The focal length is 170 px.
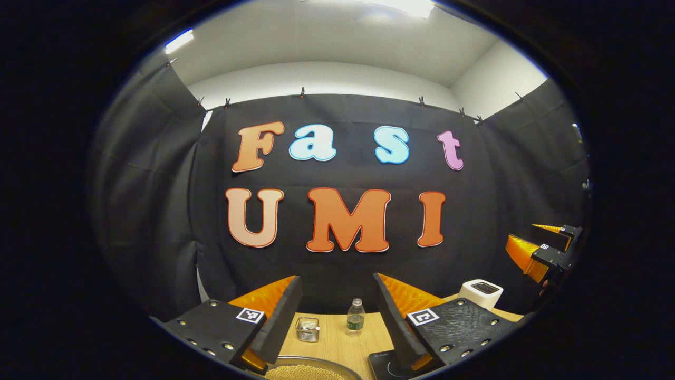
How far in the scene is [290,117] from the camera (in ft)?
1.988

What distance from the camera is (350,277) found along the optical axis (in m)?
0.538

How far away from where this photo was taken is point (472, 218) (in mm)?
512

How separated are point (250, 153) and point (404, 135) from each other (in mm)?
614

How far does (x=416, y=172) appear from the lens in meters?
0.591

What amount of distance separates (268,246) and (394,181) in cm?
53.0

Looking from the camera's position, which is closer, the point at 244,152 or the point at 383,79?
the point at 244,152

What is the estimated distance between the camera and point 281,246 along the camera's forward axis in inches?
21.54

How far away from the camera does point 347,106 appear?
2.059 feet

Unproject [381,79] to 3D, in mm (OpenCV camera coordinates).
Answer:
(361, -1081, 1082)

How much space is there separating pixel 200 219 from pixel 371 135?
0.815 meters

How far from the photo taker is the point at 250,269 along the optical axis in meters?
0.534

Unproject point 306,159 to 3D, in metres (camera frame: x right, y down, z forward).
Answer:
(-0.113, -0.138, 0.580)

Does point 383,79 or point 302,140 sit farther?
point 383,79

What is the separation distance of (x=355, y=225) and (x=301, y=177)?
26.6cm

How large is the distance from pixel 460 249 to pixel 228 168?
987mm

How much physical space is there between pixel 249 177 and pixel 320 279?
50.0 cm

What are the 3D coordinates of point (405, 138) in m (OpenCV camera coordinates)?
(0.272, -0.252, 0.607)

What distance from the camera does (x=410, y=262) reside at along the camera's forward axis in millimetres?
530

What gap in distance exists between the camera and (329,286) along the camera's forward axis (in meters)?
0.526
